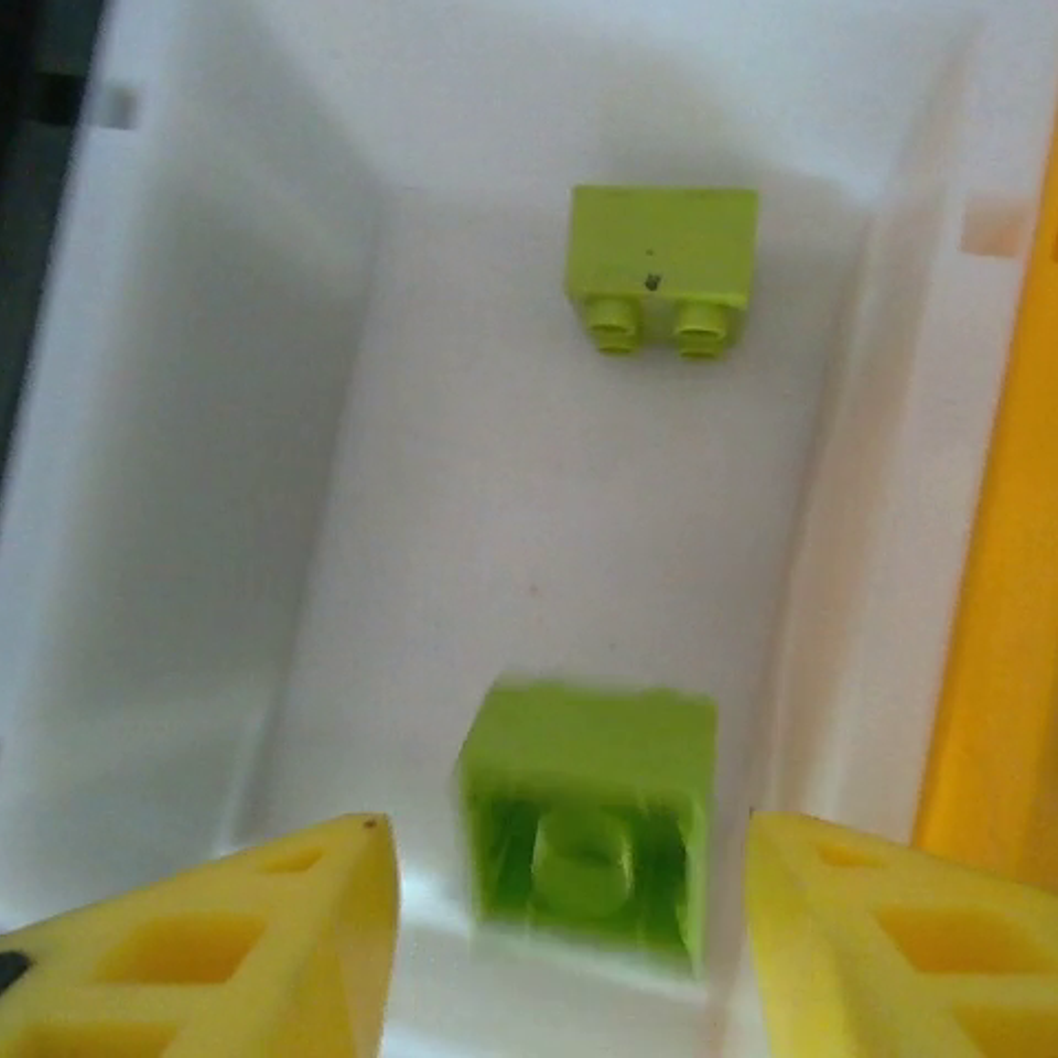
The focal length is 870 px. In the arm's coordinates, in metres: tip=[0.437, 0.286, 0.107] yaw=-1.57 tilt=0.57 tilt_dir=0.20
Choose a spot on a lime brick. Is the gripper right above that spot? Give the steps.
Lime brick: at (587, 849)
Going straight down, the gripper lands at: (591, 806)
Error right in the image: about -0.001 m
Error up in the image: about -0.007 m
Image right, in the arm's axes = (cos(yaw), sin(yaw)) = (cos(-1.57), sin(-1.57)) = (0.001, -1.000)
Image up, in the arm's axes = (-sin(yaw), cos(yaw)) = (1.000, 0.001)
Move = error right * image right + error up * image up = -0.001 * (0.001, -1.000) + (-0.007) * (1.000, 0.001) = (-0.007, 0.001) m
New position = tip + move = (0.437, 0.286) + (-0.007, 0.001) = (0.430, 0.287) m
Distance to move = sqrt((-0.007)^2 + 0.001^2) = 0.007 m
Lined up (within 0.02 m)? 0.007 < 0.02, so yes
